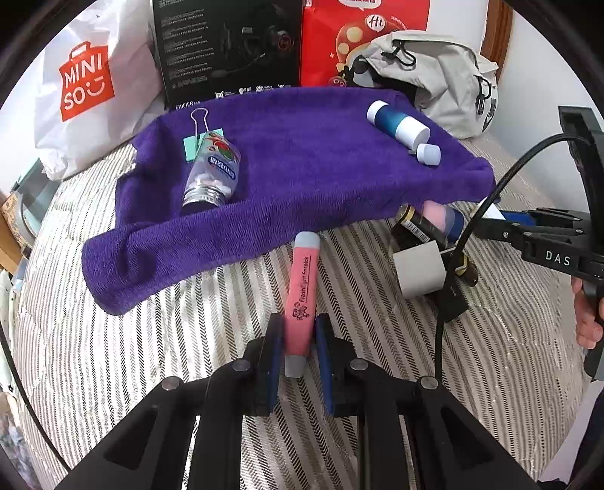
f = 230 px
Q1. closer to camera: the purple towel or the pink tube?
A1. The pink tube.

Q2. gripper aperture needed for the pink tube?
A2. Around 0.016 m.

